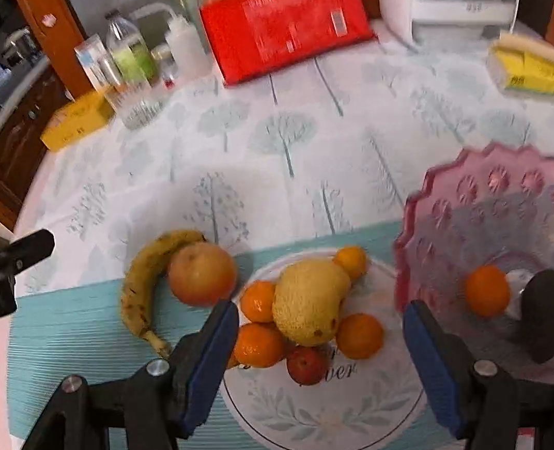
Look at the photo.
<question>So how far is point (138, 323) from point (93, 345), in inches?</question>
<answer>3.7</answer>
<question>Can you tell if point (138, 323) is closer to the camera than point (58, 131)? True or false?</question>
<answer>True</answer>
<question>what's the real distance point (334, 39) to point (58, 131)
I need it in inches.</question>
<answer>23.4</answer>
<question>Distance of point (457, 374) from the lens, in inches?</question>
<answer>2.5</answer>
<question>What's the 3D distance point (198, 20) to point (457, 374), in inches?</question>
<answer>26.7</answer>
